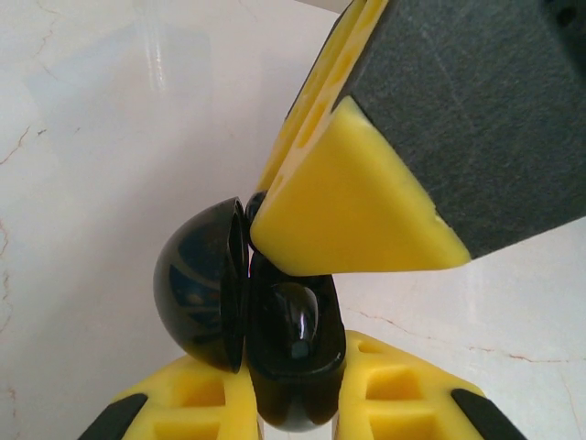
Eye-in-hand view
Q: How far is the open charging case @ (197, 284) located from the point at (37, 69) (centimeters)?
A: 36.9
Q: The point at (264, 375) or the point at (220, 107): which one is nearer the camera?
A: point at (264, 375)
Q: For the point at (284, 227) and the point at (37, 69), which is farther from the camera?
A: point at (37, 69)
